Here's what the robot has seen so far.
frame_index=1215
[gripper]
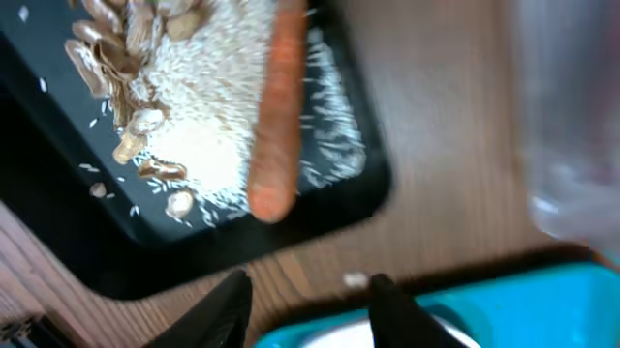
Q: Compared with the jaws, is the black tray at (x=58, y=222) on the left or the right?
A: Left
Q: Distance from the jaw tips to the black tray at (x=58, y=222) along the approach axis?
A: 7.3 centimetres
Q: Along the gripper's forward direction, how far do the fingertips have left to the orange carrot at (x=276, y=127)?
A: 8.7 centimetres
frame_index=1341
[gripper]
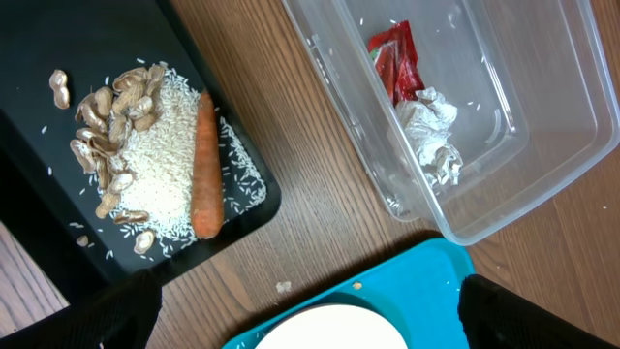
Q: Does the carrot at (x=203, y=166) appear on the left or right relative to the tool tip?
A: Left
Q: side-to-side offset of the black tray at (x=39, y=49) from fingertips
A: Left 22.0 centimetres
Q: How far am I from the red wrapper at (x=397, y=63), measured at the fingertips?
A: 24.8 centimetres
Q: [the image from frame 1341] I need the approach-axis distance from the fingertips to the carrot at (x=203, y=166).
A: 17.6 centimetres
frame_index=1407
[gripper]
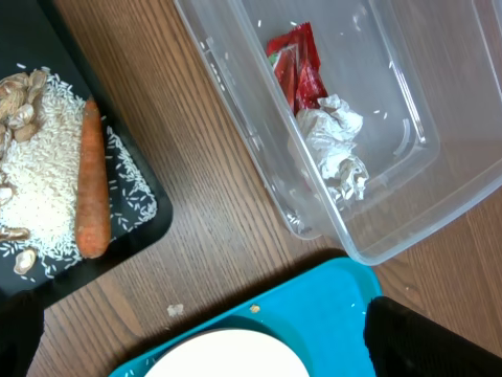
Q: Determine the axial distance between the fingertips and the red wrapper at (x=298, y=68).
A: 23.5 centimetres
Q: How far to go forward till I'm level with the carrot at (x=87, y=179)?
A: 17.4 centimetres
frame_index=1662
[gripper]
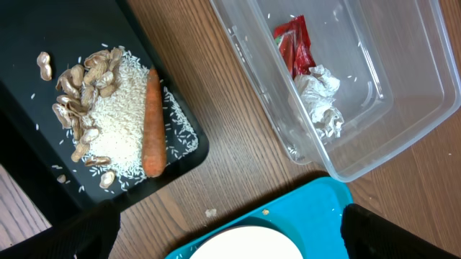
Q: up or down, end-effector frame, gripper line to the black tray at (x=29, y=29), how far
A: Up 6.0 centimetres
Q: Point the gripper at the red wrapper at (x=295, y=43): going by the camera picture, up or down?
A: Up
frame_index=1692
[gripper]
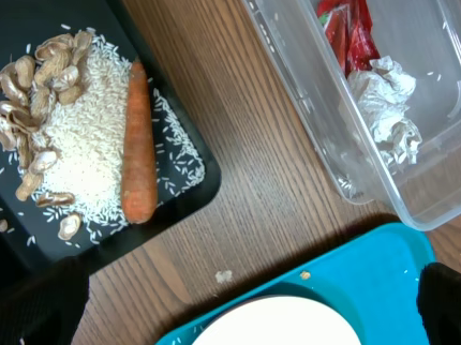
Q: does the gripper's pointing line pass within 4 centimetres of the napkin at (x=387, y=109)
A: No
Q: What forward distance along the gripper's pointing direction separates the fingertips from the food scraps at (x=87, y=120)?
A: 18.2 centimetres
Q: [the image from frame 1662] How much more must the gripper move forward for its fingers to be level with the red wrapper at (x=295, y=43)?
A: 23.7 centimetres
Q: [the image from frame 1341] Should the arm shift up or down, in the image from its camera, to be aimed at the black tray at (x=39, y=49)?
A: Up
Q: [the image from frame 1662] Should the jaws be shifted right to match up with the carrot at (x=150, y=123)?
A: No
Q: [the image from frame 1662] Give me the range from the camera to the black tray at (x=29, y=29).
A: 24.8 centimetres
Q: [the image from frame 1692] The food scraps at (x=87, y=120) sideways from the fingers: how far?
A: Left 13.0 centimetres
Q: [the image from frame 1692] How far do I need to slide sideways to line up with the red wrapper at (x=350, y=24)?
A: Right 7.9 centimetres
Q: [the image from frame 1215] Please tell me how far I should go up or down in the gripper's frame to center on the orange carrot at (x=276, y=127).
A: Up 2.2 centimetres
